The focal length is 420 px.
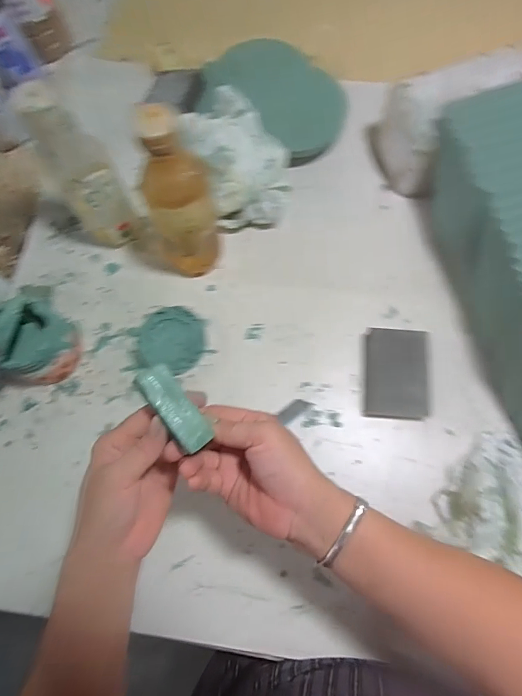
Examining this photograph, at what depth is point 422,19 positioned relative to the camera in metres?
0.67

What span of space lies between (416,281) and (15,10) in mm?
671

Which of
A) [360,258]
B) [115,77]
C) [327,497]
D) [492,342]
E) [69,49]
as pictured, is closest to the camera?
[327,497]

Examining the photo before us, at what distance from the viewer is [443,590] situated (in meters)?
0.28

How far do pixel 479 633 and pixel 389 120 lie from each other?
0.55 m

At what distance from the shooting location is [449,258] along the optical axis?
1.676 ft

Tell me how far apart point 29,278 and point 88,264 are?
76 mm

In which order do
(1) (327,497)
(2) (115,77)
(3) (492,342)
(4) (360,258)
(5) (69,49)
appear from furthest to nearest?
(5) (69,49), (2) (115,77), (4) (360,258), (3) (492,342), (1) (327,497)

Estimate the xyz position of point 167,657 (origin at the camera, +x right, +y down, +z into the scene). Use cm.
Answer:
(-29.9, 100.0, 133.8)

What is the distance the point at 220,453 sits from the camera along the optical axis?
0.35 m

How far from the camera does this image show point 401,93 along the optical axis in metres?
0.51

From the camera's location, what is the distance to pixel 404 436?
0.47m

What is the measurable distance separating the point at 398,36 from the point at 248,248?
0.45m

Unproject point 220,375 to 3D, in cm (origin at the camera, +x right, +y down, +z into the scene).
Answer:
(-4.7, 3.3, 49.9)

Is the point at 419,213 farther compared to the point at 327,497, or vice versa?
the point at 419,213

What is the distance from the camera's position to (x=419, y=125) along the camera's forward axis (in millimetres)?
489

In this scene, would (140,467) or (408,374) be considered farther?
(408,374)

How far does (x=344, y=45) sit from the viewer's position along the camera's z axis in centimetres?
70.0

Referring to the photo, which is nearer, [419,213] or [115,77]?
[419,213]

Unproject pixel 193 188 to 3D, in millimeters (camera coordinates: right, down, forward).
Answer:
(-68, -159, 434)

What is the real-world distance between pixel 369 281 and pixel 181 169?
0.26 m

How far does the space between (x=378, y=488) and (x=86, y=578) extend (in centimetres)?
30.2

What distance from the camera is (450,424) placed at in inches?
18.92
